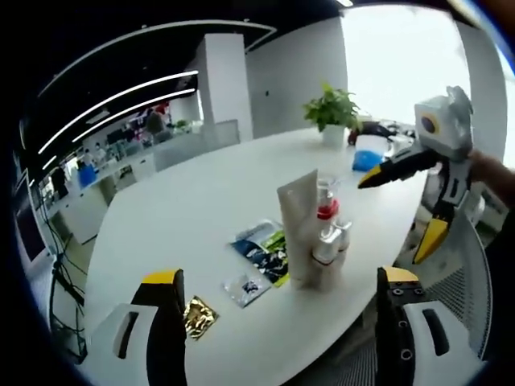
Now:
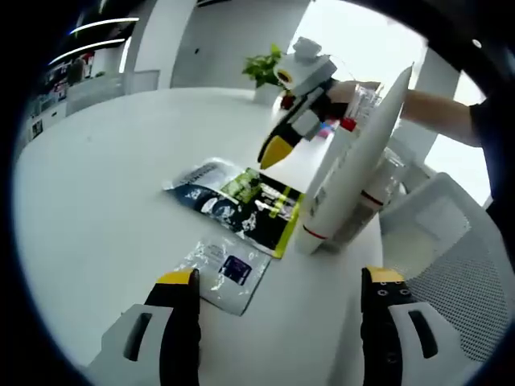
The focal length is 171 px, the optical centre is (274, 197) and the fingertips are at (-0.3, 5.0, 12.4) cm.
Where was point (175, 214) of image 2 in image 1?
[232, 259]
